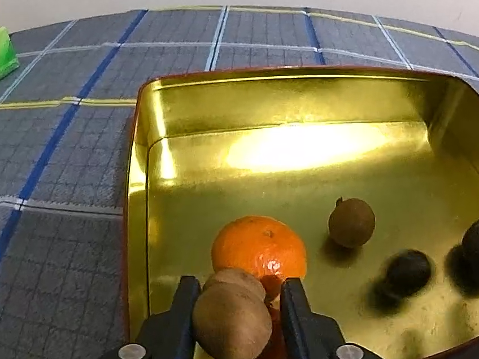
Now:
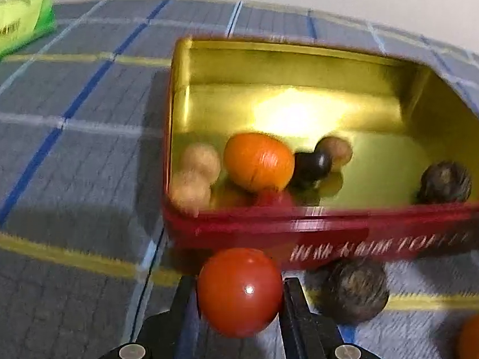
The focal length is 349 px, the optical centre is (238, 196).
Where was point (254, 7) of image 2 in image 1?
[243, 11]
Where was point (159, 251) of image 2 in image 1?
out of view
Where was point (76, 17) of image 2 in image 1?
[40, 49]
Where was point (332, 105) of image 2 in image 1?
[346, 141]
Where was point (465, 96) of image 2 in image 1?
out of view
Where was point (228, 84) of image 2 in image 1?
[215, 129]
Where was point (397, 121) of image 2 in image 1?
[425, 149]
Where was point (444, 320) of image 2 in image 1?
out of view
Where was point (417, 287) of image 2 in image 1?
out of view
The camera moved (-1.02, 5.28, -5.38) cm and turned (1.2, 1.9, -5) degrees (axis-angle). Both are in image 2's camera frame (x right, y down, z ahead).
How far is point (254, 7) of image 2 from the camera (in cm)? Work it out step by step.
In image 1: (243, 11)
Lens distortion: too large to triangulate
Depth by eye: about 45.9 cm
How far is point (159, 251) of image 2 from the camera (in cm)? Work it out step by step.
In image 1: out of view, so can't triangulate
Depth by eye: about 18.1 cm
